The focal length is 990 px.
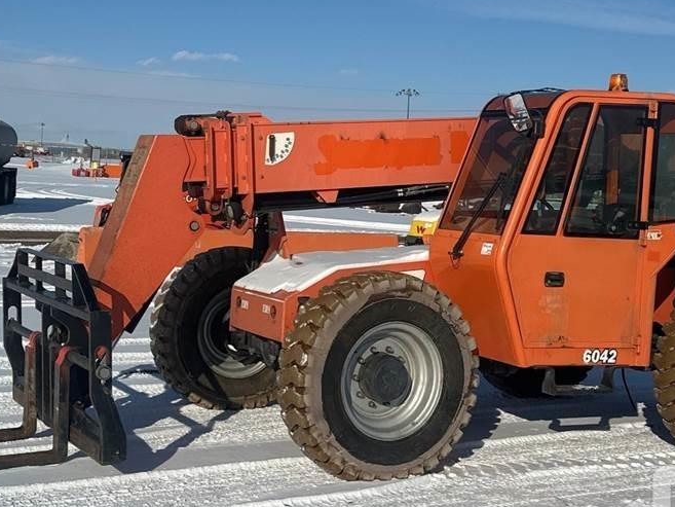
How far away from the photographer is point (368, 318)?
5409mm

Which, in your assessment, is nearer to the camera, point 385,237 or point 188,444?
point 188,444

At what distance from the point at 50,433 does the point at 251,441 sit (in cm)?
125

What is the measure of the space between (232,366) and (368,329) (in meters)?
2.06

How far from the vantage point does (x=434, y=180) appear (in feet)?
21.3

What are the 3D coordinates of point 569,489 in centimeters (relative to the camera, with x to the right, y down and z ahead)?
(129, 130, 563)

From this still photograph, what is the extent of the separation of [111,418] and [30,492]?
0.54 meters

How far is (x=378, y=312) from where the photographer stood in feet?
17.8

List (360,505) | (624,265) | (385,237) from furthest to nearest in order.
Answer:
(385,237) > (624,265) > (360,505)

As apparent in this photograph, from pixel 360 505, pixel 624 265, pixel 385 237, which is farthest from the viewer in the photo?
pixel 385 237

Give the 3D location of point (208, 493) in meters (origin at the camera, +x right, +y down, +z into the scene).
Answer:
(-0.68, 1.25, 5.25)

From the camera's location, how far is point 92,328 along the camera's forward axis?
5231mm

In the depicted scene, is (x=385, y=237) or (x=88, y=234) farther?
(x=385, y=237)

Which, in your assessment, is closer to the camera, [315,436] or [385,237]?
[315,436]

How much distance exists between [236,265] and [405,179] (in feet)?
5.02

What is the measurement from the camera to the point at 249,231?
6943mm

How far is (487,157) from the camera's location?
629cm

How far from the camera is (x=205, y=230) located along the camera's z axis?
6259 mm

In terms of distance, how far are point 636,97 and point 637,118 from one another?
0.44 feet

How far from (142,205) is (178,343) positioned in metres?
1.43

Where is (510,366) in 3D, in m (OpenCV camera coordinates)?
(1.17, 0.76, 6.83)

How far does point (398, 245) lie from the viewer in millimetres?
7176

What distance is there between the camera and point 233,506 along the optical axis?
506 cm
